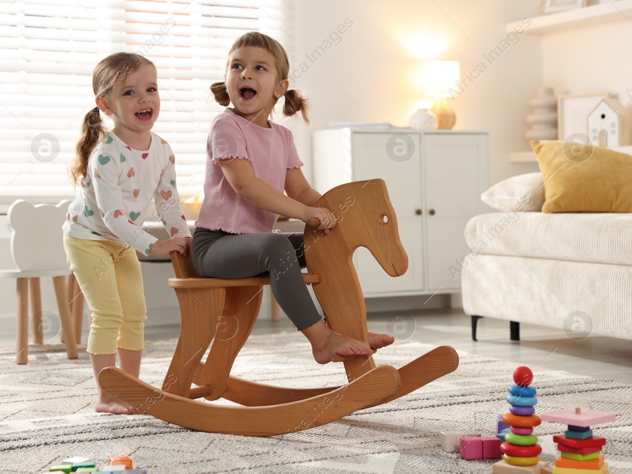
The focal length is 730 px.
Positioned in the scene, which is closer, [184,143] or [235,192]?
[235,192]

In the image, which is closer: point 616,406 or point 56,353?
point 616,406

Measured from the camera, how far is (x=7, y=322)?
338 cm

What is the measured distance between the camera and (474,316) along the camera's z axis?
2872mm

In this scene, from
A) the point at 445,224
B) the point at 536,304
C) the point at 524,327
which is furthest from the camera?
the point at 445,224

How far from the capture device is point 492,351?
2591 mm

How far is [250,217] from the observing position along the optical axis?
161 cm

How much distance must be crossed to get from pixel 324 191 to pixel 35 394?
2.07 metres

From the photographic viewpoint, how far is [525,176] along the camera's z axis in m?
2.82

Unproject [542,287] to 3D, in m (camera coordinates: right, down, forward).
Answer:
(0.78, 0.17, 2.52)

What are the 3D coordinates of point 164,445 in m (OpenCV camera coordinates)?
(-0.30, 0.41, 1.43)

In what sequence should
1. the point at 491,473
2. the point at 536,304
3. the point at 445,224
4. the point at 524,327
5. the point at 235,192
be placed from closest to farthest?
the point at 491,473
the point at 235,192
the point at 536,304
the point at 524,327
the point at 445,224

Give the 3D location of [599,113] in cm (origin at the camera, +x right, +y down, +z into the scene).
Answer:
(152, -66, 393)

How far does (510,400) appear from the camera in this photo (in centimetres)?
125

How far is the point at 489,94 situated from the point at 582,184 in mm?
1770

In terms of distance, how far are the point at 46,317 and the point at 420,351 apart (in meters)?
1.53

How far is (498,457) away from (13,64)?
293cm

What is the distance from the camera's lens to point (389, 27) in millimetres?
4049

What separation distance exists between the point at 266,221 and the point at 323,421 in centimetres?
48

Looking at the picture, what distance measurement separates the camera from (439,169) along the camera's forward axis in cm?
371

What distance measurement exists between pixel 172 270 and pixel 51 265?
915 millimetres

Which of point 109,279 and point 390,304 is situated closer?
point 109,279

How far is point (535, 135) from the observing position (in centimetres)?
424
